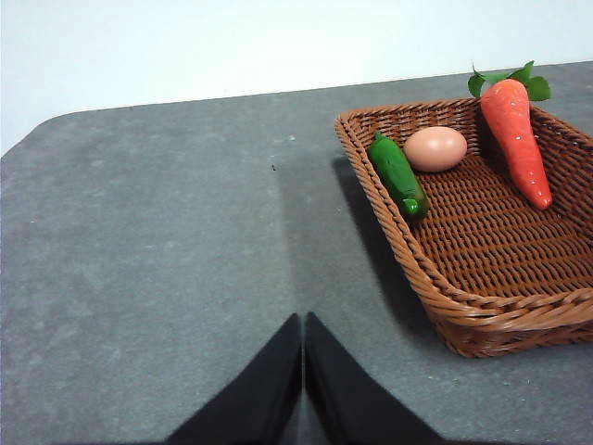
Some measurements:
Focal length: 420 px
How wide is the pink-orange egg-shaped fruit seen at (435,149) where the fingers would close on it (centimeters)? 6.0 centimeters
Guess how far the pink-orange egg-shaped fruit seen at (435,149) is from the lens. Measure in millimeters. 395 millimeters
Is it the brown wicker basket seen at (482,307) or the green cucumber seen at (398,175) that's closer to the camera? the brown wicker basket
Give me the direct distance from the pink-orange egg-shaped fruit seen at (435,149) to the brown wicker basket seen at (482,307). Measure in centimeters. 22.8 centimeters
